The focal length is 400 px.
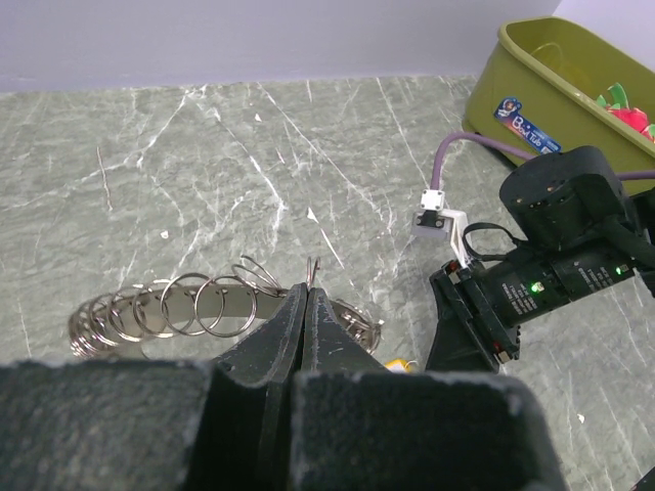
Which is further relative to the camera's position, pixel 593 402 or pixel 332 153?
pixel 332 153

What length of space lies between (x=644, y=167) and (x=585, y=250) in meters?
0.325

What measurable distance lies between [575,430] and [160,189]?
1.773 ft

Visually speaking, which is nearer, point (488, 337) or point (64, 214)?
point (488, 337)

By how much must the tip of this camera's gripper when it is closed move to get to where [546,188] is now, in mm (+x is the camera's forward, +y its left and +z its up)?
(131, -161, 60)

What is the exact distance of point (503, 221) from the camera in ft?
1.985

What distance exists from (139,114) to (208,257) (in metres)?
0.252

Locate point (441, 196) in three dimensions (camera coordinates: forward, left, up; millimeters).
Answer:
(367, -106, 47)

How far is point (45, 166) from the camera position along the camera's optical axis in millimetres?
455

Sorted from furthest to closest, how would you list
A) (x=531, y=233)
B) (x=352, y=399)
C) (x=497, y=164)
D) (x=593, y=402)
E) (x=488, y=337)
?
(x=497, y=164) > (x=593, y=402) > (x=488, y=337) > (x=531, y=233) > (x=352, y=399)

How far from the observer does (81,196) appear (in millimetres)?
443

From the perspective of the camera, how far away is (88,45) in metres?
0.509

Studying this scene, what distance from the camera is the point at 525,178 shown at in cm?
30.0

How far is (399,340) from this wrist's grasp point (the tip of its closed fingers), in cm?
31.3

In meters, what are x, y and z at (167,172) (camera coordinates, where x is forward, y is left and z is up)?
(0.496, 0.197, 0.094)

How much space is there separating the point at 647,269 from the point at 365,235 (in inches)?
11.68

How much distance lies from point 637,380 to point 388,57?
25.28 inches

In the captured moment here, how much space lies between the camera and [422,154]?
652 millimetres

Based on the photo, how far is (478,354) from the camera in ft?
1.158

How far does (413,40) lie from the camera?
743 mm

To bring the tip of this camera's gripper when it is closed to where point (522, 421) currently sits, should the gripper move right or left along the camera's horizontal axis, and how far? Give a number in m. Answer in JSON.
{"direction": "right", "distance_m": 0.021}

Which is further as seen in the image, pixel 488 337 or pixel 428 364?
pixel 428 364

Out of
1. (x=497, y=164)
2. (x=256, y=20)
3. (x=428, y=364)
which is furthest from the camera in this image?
(x=497, y=164)

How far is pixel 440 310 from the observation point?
0.361 meters

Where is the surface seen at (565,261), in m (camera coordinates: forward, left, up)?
(0.312, -0.188, -0.010)

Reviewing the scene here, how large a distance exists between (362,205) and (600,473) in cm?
39.7

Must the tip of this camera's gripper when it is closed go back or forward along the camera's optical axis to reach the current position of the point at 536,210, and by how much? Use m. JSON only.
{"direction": "forward", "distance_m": 0.135}
